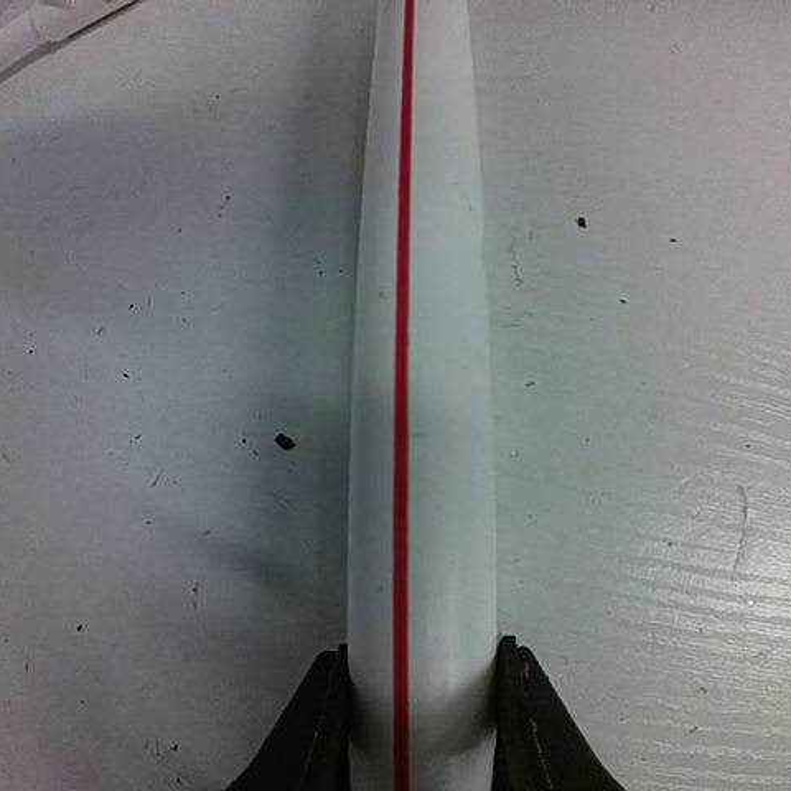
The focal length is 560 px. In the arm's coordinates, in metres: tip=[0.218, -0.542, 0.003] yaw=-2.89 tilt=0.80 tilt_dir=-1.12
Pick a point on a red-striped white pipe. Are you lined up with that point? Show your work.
Red-striped white pipe: pixel (421, 641)
Spot straight below the gripper: (432, 669)
Gap right in the picture: about 0.001 m
Gap up in the picture: about 0.006 m
Picture right, in the arm's axes = (cos(yaw), sin(yaw)) = (cos(-2.89), sin(-2.89)) = (-0.969, -0.249)
Picture up, in the arm's axes = (-sin(yaw), cos(yaw)) = (0.249, -0.969)
Move = gap right * picture right + gap up * picture up = 0.001 * (-0.969, -0.249) + 0.006 * (0.249, -0.969) = (0.001, -0.006) m
New position = tip + move = (0.218, -0.542) + (0.001, -0.006) = (0.219, -0.548) m
Distance to move = sqrt(0.001^2 + (-0.006)^2) = 0.006 m
Lined up (within 0.02 m)? 0.006 < 0.02, so yes
